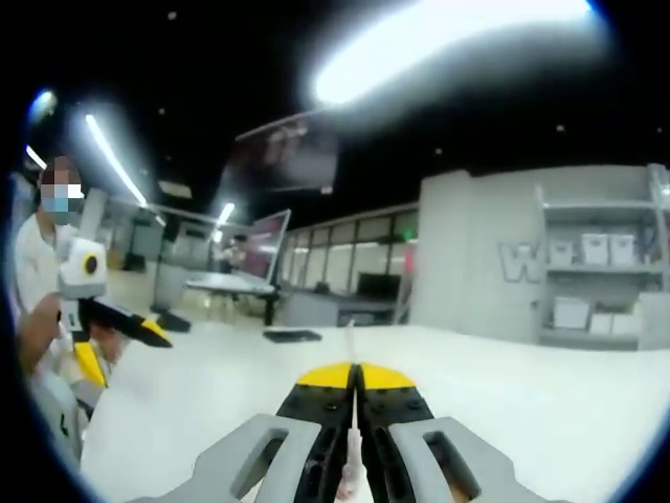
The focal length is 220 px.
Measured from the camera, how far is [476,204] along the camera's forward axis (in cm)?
248.2

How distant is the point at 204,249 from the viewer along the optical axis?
3703 millimetres

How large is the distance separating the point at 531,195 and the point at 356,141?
235.3 cm

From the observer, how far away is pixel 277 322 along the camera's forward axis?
274.4cm

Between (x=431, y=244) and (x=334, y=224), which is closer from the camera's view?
(x=431, y=244)

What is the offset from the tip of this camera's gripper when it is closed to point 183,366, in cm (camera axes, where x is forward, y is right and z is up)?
(13.0, -28.4, -11.7)

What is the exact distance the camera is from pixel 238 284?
0.577m

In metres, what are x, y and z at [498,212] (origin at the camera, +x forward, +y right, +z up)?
(2.271, 1.848, 0.609)

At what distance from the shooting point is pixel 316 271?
5.072 metres

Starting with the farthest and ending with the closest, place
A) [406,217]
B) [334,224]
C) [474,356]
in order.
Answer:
1. [334,224]
2. [406,217]
3. [474,356]

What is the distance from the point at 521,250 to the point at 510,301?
1.963ft

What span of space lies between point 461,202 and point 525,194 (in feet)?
2.951

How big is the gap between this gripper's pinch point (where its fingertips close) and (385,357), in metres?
0.457

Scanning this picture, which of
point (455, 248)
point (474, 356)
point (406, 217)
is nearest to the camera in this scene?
point (474, 356)

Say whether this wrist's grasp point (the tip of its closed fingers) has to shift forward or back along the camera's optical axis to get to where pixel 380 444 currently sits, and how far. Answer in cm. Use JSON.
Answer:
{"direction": "back", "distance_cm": 7.9}

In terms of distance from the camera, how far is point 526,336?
5.624ft

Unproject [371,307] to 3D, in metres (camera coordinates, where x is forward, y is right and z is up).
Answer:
(2.517, 0.244, -0.533)

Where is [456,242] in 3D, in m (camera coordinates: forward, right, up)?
(2.543, 1.332, 0.232)

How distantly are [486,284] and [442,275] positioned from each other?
1.888 feet

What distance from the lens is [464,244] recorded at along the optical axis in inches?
97.76

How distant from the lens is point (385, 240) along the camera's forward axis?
13.288ft

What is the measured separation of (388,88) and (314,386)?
2444 millimetres

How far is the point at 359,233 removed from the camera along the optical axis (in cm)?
449.0

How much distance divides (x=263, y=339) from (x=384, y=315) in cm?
228.8

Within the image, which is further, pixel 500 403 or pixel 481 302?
pixel 481 302

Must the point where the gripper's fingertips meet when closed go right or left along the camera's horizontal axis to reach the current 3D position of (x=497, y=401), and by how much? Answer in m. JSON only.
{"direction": "right", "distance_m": 0.250}

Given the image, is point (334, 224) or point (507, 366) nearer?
point (507, 366)
